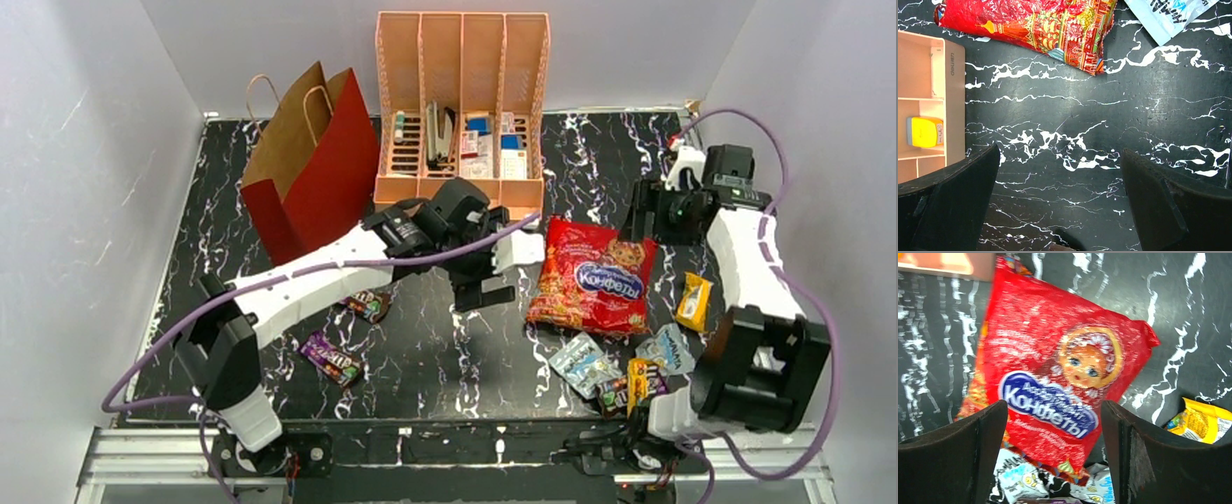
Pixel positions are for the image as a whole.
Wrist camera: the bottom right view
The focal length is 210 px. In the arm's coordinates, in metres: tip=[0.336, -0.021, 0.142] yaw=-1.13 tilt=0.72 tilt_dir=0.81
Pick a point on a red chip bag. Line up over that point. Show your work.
Red chip bag: at (1059, 383)
Spot straight below the gripper: (1077, 380)
Offset right in the image: about -0.020 m
Offset up in the image: about -0.004 m
Image right, in the arm's axes = (cos(yaw), sin(yaw)) = (cos(-1.13), sin(-1.13)) = (0.427, -0.904)
Image up, in the arm's axes = (-sin(yaw), cos(yaw)) = (0.904, 0.427)
Move = offset right * image right + offset up * image up = -0.020 * (0.427, -0.904) + (-0.004) * (0.904, 0.427) = (-0.012, 0.016) m
Goal = tip + move = (0.336, -0.021) + (-0.012, 0.016) = (0.324, -0.005) m
Distance to move = sqrt((-0.012)^2 + 0.016^2) = 0.02000 m
Lined up before the move (within 0.02 m)? 0.02000 >= 0.02, so no
